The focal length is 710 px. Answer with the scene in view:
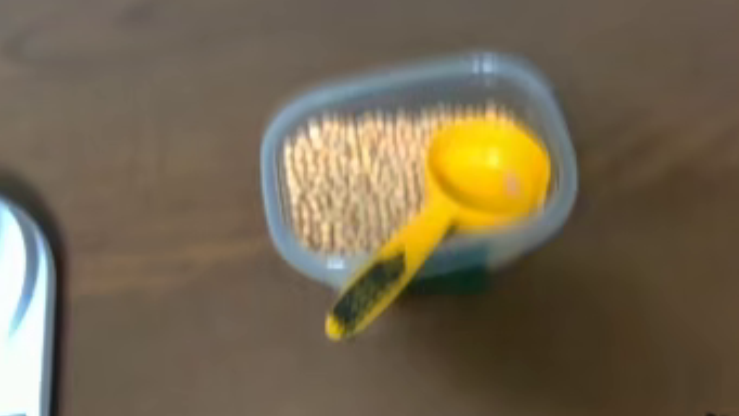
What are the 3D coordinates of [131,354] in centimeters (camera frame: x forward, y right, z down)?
(41.1, -14.5, 8.9)

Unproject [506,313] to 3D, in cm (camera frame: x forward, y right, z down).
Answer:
(40.4, 7.7, 6.0)

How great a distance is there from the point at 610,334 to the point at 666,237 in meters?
0.07

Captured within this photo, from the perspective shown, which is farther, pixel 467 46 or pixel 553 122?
pixel 467 46

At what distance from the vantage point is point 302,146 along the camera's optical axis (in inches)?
15.76

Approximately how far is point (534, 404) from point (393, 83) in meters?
0.19

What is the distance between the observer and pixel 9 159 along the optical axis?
50.0 cm

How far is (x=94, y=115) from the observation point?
20.18 inches

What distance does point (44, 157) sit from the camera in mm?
497

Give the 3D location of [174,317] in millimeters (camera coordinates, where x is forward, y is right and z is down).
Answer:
(422, -120, 67)

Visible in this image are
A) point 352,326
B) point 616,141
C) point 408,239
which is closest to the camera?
point 352,326

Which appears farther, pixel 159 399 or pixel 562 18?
pixel 562 18

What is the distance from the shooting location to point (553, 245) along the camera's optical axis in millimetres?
423

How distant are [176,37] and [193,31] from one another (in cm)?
1.4

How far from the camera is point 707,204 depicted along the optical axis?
1.403ft

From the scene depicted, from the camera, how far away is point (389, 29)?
525 mm

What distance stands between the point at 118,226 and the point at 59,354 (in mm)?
93

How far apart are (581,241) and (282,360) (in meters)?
0.19

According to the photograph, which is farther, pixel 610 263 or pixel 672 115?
pixel 672 115

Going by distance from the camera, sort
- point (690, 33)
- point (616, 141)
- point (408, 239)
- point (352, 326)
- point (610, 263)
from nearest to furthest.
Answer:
1. point (352, 326)
2. point (408, 239)
3. point (610, 263)
4. point (616, 141)
5. point (690, 33)

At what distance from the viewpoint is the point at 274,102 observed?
1.643ft

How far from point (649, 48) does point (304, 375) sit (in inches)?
12.42

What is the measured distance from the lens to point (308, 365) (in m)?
0.40
